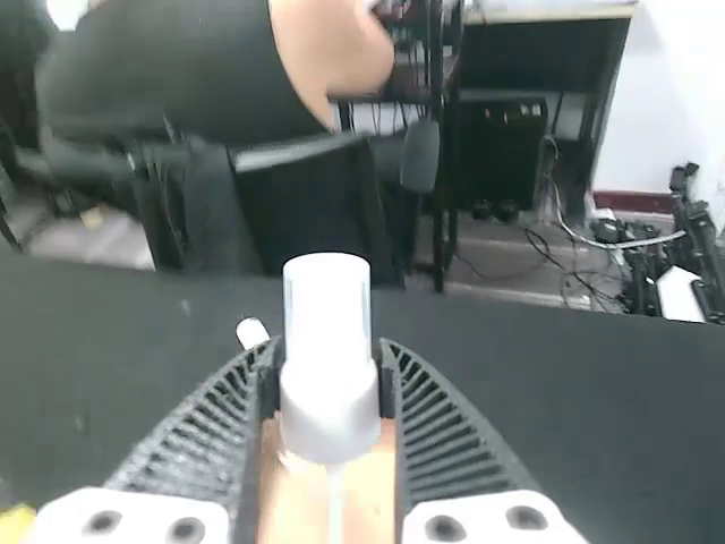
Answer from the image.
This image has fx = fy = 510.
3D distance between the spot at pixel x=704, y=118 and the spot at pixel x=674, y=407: 1324 millimetres
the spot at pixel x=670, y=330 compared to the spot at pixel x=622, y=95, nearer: The spot at pixel x=670, y=330
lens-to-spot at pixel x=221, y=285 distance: 571 millimetres
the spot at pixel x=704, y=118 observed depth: 1394 millimetres
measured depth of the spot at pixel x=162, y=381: 490 millimetres
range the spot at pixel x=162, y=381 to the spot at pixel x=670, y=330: 454 millimetres
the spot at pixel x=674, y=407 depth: 392 millimetres
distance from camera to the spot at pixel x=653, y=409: 394 millimetres
